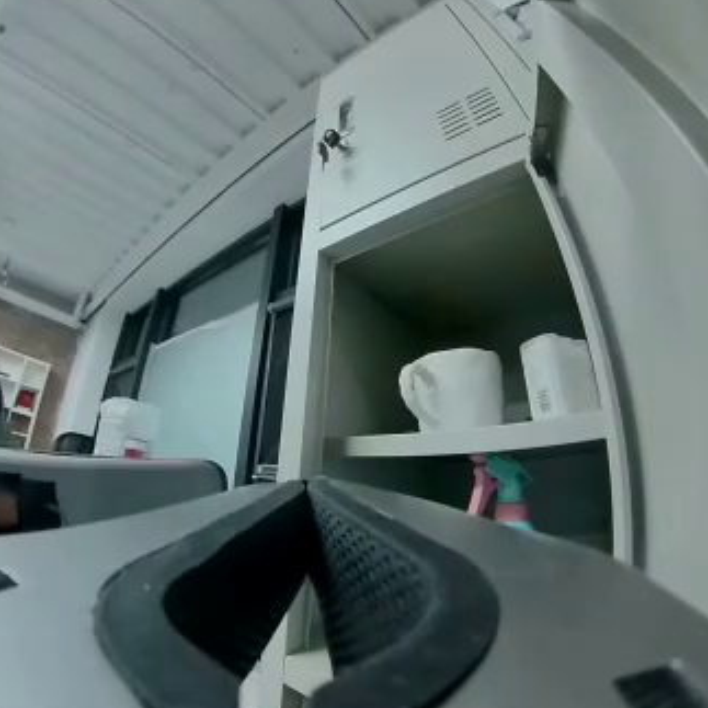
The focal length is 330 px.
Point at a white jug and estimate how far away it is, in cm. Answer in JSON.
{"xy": [454, 386], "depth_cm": 31.9}
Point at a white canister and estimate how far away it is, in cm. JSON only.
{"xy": [555, 373], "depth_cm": 25.5}
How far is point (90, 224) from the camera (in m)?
2.670
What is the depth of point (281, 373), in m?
1.561
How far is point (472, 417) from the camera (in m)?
0.300
